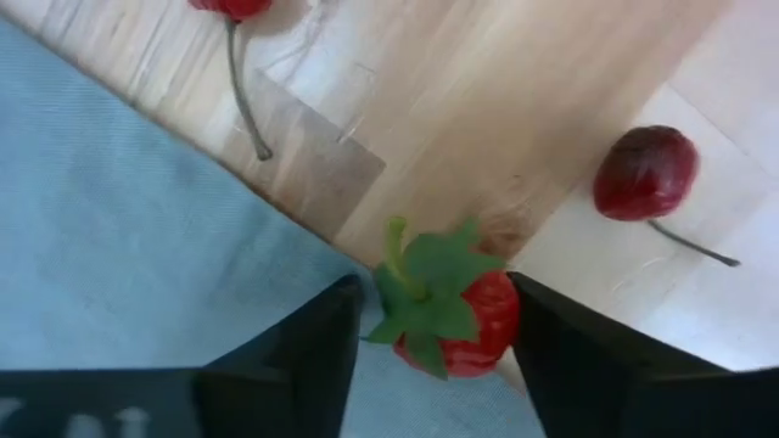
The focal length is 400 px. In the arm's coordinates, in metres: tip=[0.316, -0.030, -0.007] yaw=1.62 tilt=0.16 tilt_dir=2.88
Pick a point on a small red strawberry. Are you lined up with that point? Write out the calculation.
Small red strawberry: at (450, 298)
Where the gripper would land: (430, 291)
Error right in the picture ≈ 0.003 m
Error up in the picture ≈ 0.005 m
Picture right, in the arm's axes = (cos(yaw), sin(yaw)) = (cos(1.62), sin(1.62)) = (-0.049, 0.999)
Picture up, in the arm's axes = (-sin(yaw), cos(yaw)) = (-0.999, -0.049)
Move = error right × picture right + error up × picture up = 0.003 × (-0.049, 0.999) + 0.005 × (-0.999, -0.049) = (-0.005, 0.003) m
New position = tip + move = (0.316, -0.030) + (-0.005, 0.003) = (0.311, -0.027) m
Length of the move = √((-0.005)² + 0.003²) = 0.006 m
Lined up (within 0.02 m)? 0.006 < 0.02, so yes
